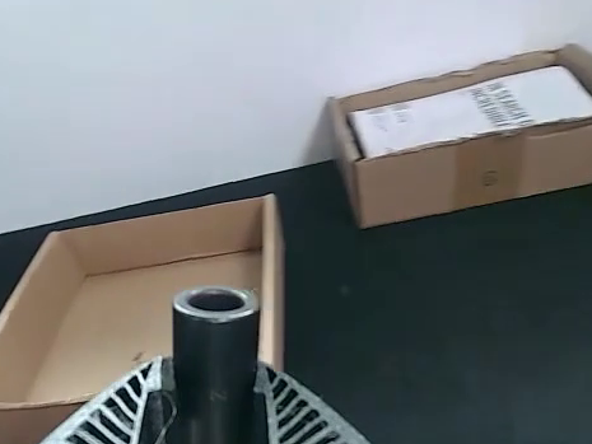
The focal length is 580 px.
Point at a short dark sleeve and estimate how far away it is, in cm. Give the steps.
Pixel: (215, 354)
Edge pixels: (175, 374), (255, 377)
Span in the image = √((255 - 175)² + (377 - 374)²) = 80 px
Real span ≈ 1.8 cm
Depth = focal length · real span / span in the image = 580 · 1.8 / 80 = 13.1 cm
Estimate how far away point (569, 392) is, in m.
0.259
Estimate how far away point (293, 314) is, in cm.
34.1
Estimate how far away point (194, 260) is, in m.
0.406
